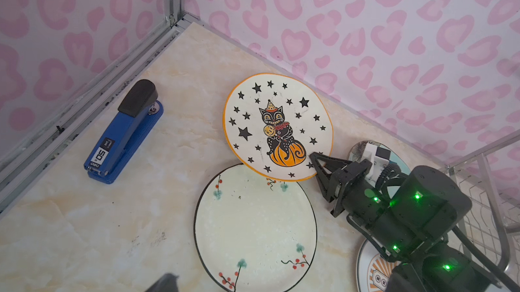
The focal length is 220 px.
Distance of the cream floral plate at [255, 230] from the lens? Report lengths in millimeters. A rough figure will do.
Answer:
357
What width must the gripper clear to close on the blue stapler at [141, 110]? Report lengths in millimeters. A rough figure will do.
Answer:
51
how far is the star-and-cat plate at [277, 125] from the blue stapler at [141, 110] in real life
Report lengths in millimeters. A rough figure will do.
Answer:
231
Tell me the distance from the viewpoint to the blue stapler at [141, 110]. Report lengths in millimeters. A rough figure will do.
Answer:
321
how wide the star-and-cat plate at [277, 125] is? Report lengths in millimeters. A rough figure will do.
Answer:
189
